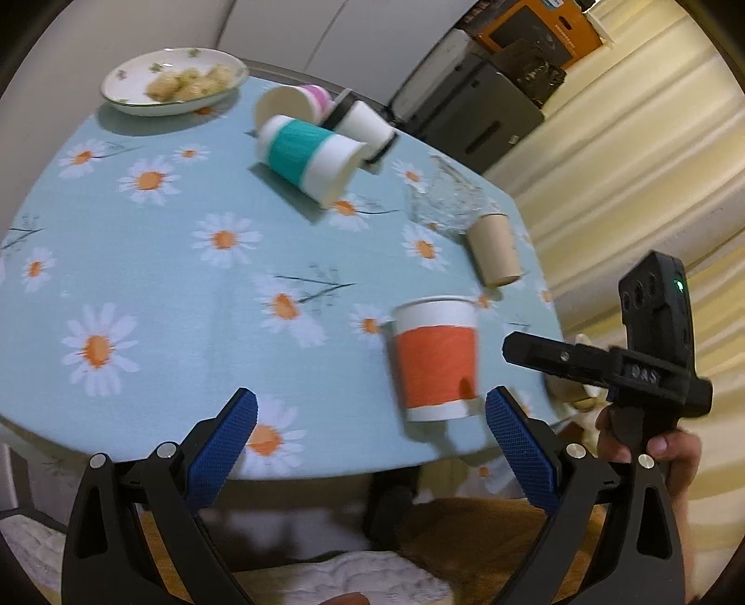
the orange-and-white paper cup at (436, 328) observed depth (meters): 0.207
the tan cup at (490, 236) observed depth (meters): 0.341
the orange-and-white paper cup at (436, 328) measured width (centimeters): 6.2
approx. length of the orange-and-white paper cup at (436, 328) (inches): 3.6
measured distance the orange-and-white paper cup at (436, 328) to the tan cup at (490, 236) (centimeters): 20.2
